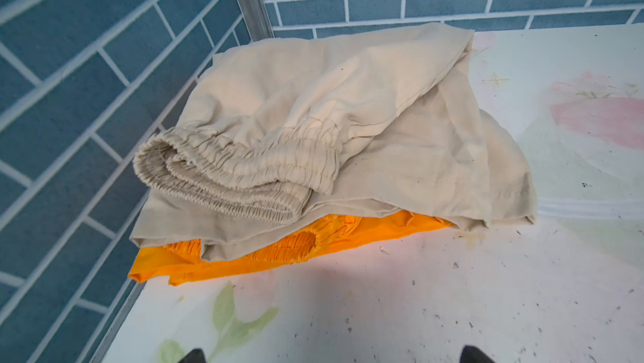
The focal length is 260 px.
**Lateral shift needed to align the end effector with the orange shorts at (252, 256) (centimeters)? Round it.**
7 to the left

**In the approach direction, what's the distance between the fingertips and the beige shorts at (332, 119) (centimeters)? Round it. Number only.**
12

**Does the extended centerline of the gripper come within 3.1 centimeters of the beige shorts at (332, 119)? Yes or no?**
no

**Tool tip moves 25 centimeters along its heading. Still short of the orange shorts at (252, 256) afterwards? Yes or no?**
no

